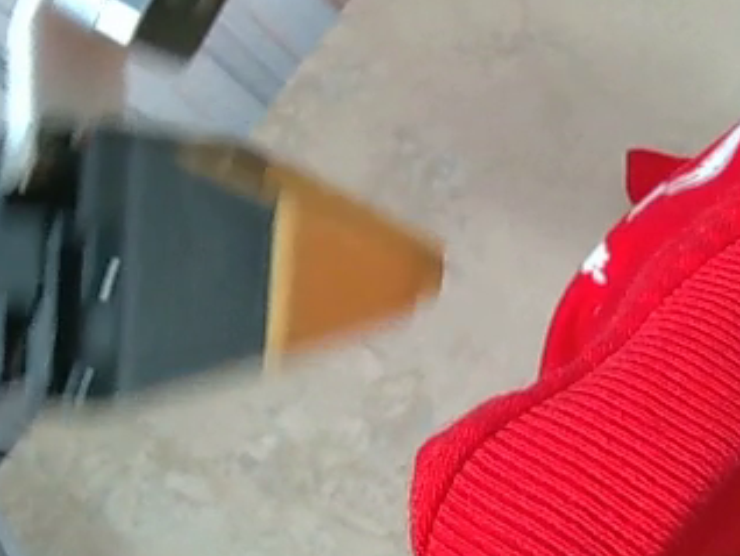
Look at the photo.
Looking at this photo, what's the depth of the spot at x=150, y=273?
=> 203 millimetres.
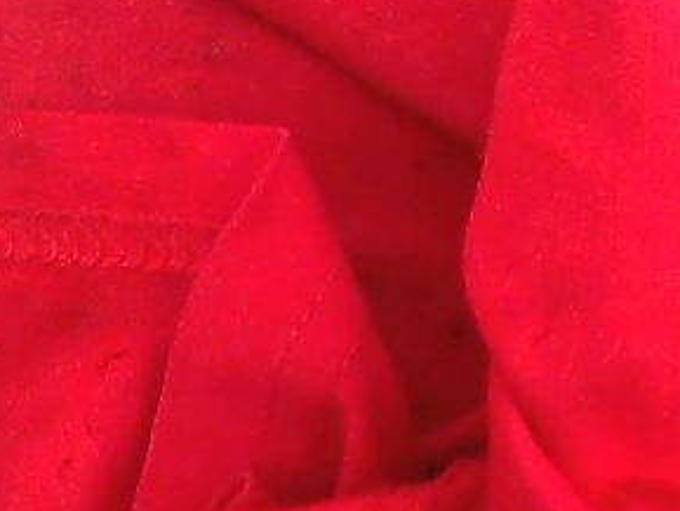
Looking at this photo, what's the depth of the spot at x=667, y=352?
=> 78 millimetres.
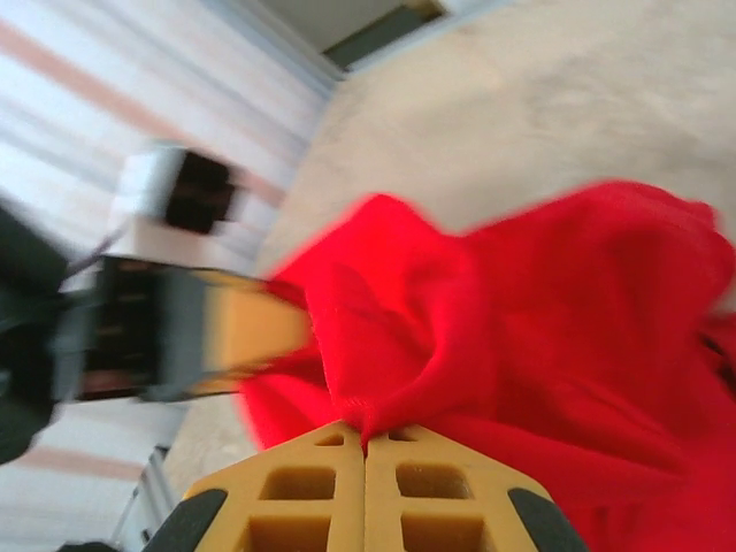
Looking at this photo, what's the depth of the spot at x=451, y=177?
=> 452 millimetres.
